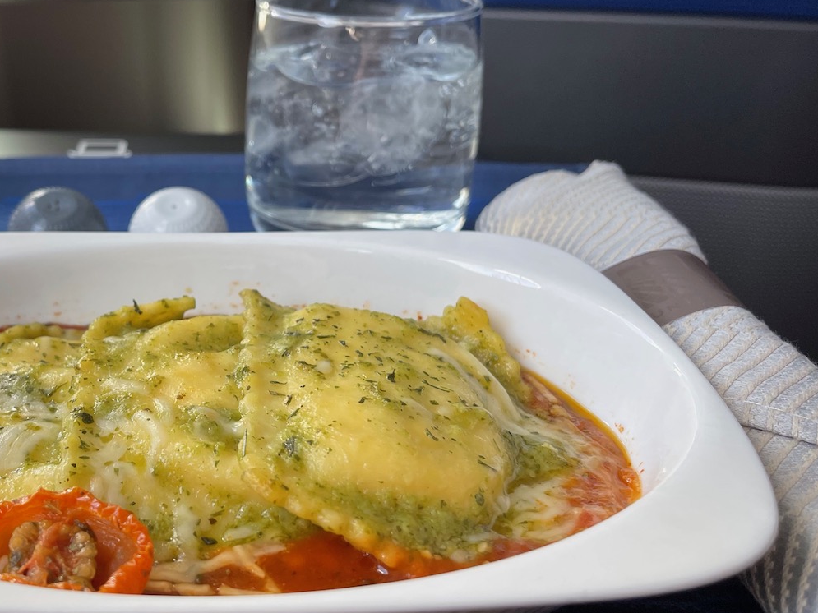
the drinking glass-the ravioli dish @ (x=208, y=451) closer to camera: the ravioli dish
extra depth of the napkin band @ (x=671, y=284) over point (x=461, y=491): 0.067 meters
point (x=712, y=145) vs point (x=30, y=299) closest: point (x=30, y=299)
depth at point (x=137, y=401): 0.302 meters
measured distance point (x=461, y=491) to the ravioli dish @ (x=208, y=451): 0.052 meters
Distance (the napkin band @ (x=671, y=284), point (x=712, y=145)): 0.203 meters
